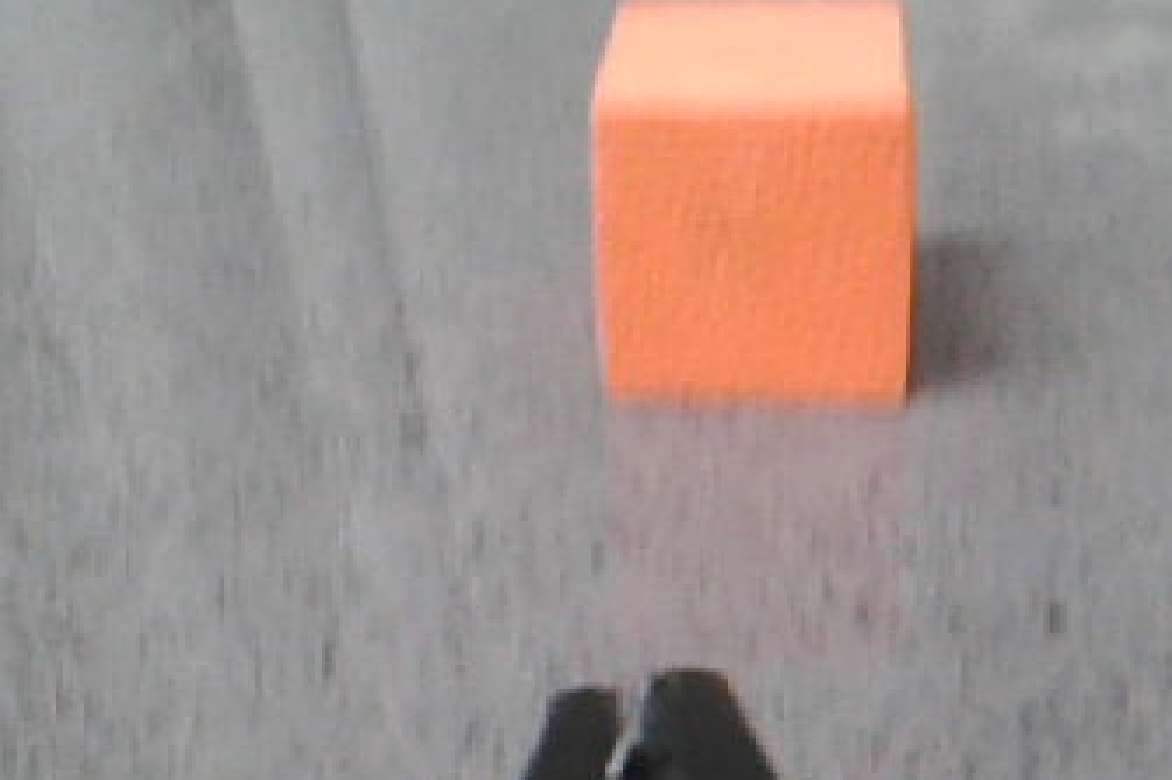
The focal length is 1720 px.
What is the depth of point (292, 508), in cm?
30.5
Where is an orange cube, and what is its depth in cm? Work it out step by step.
Location: (757, 117)
Edges: (596, 201), (914, 201)
Apparent size = 914 - 596 = 318 px
Actual size ~ 5.8 cm
Depth = focal length * actual size / apparent size = 1720 * 5.8 / 318 = 31.4 cm
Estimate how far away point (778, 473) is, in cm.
31.1
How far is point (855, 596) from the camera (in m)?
0.28
